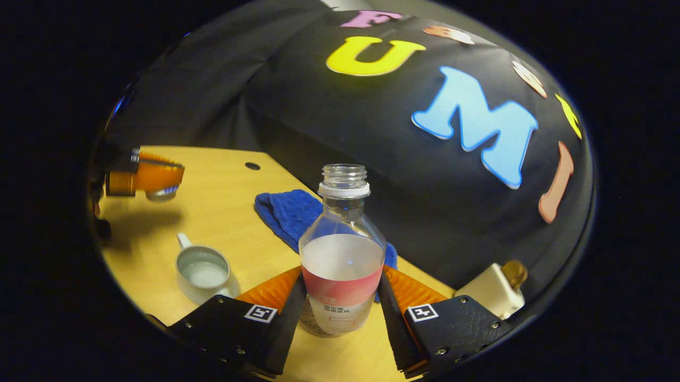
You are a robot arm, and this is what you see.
pixel (382, 178) depth	46 centimeters
shallower of pixel (426, 277) and pixel (349, 180)	Pixel (349, 180)
depth offset pixel (225, 215) relative to pixel (206, 227)	6 centimeters
pixel (472, 113) vs pixel (335, 288) farther	Pixel (472, 113)
